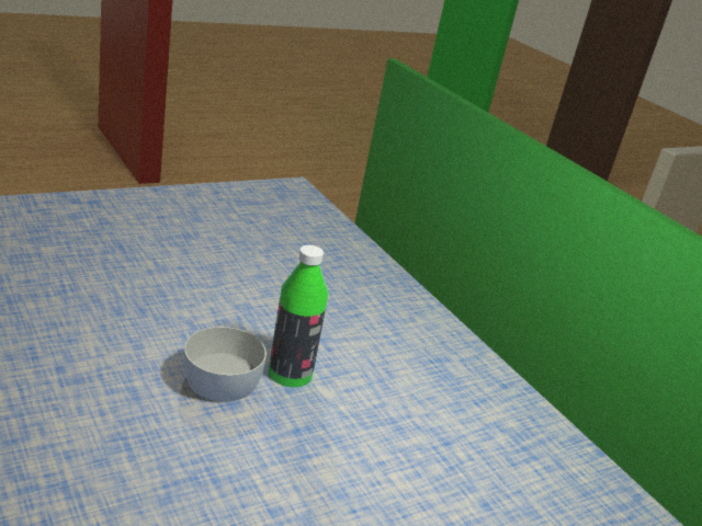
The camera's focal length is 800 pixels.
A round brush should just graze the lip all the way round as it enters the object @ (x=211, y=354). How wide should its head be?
Around 105 mm.
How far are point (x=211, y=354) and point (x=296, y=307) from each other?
Around 165 mm.
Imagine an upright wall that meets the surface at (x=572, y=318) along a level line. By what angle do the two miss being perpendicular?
Around 90°.
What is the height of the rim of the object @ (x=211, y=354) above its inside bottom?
Around 41 mm.
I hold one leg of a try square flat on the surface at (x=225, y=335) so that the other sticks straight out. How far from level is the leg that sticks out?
Around 3°.
